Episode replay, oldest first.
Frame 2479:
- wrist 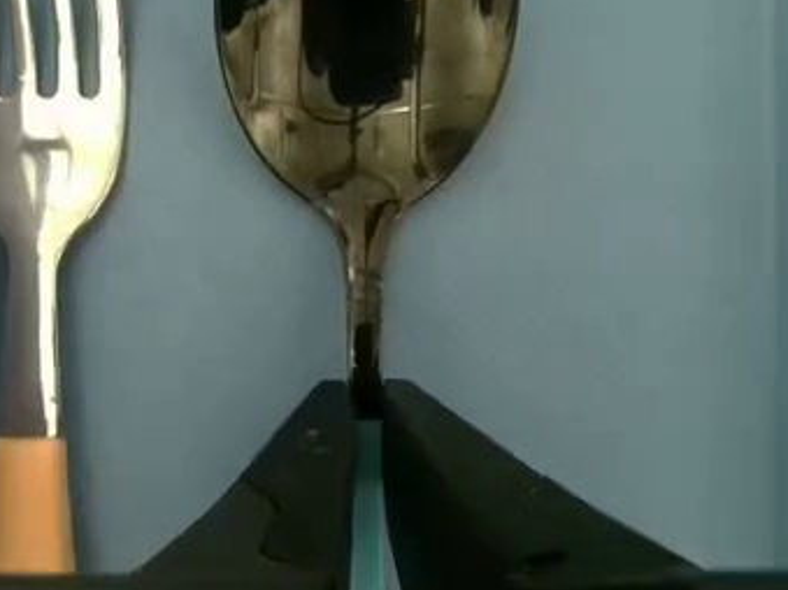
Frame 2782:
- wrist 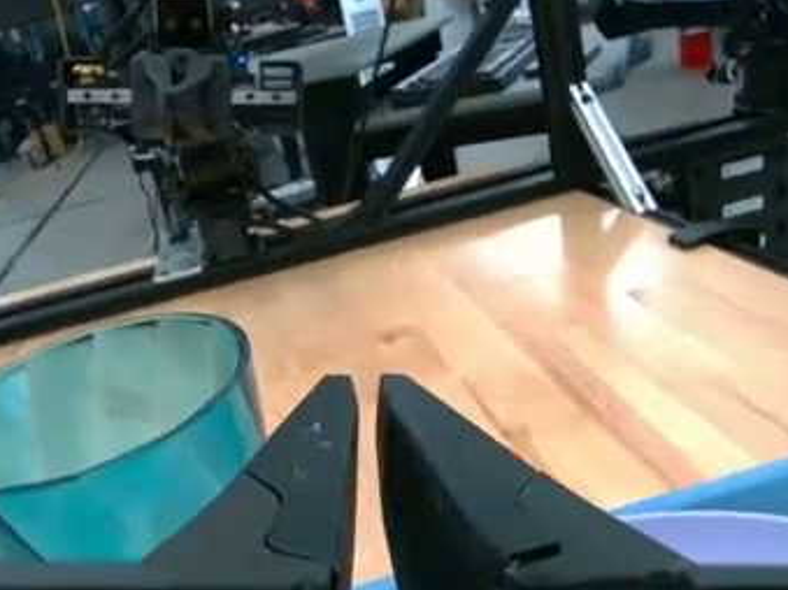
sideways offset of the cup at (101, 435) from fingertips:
0.072 m left
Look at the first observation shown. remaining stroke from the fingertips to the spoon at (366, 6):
0.014 m
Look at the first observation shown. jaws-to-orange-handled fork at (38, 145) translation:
0.049 m left, then 0.037 m up, then 0.017 m forward
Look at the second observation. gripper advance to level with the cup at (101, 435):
0.109 m
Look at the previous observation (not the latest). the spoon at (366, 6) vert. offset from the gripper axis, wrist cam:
0.057 m up
